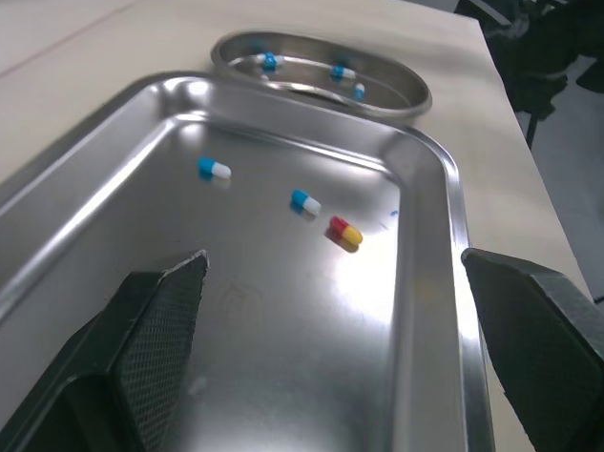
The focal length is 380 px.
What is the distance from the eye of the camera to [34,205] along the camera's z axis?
16.6 cm

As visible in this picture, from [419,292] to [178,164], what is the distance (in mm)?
152

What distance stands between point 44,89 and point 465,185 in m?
0.289

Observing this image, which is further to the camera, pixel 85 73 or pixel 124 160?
pixel 85 73

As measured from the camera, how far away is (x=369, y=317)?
0.170 m

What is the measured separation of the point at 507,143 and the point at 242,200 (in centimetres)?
23.0

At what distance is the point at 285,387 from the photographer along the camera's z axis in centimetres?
14.1

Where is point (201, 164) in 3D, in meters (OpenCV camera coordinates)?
(-0.059, -0.036, 0.221)

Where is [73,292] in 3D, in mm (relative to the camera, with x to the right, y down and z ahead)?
(-94, 28, 155)

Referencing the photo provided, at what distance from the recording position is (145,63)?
0.296 metres

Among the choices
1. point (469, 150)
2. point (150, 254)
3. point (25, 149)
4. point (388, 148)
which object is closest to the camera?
point (150, 254)

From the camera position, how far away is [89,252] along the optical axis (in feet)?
0.557

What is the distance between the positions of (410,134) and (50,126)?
0.223 metres

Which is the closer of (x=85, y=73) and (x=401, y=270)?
(x=401, y=270)

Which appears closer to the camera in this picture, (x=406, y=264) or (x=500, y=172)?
(x=406, y=264)

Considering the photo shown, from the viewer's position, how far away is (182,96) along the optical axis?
25.2cm

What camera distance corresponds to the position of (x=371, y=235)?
0.208m

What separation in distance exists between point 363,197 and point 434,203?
4.2 cm

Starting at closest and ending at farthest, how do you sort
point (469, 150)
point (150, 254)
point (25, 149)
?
point (150, 254)
point (25, 149)
point (469, 150)

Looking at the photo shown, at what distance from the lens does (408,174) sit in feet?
0.797

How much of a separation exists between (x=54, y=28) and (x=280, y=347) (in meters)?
0.338

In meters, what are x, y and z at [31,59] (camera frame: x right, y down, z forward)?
(-0.199, -0.122, 0.274)

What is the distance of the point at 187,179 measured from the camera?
0.216 meters
